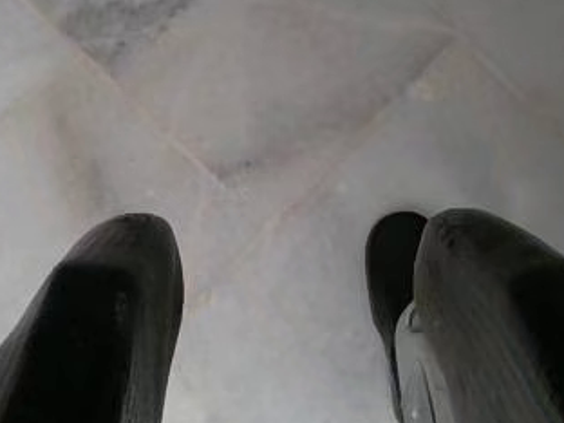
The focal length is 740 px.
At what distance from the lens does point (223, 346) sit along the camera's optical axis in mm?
690

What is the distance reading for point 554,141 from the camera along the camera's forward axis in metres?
0.671

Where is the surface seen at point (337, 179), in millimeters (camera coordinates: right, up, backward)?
(50, 29, -685)

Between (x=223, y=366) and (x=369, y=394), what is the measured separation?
0.447ft

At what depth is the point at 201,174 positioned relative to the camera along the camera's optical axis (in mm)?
698

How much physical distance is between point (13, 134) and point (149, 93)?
14.4 cm

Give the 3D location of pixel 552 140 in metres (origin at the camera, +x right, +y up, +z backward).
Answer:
(0.241, 0.064, -0.671)

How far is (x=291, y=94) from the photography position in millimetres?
692

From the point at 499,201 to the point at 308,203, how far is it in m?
0.172

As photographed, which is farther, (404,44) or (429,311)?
(404,44)

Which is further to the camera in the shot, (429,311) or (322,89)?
(322,89)

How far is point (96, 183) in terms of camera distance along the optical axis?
708 millimetres

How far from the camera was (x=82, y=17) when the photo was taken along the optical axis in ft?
2.345

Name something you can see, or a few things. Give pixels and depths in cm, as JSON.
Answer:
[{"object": "marble floor", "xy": [206, 28], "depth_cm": 70.2}]

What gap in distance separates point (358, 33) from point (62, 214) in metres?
0.333

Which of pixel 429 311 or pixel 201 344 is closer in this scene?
pixel 429 311

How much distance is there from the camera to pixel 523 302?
73 millimetres

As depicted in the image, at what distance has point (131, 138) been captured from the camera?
0.706 m
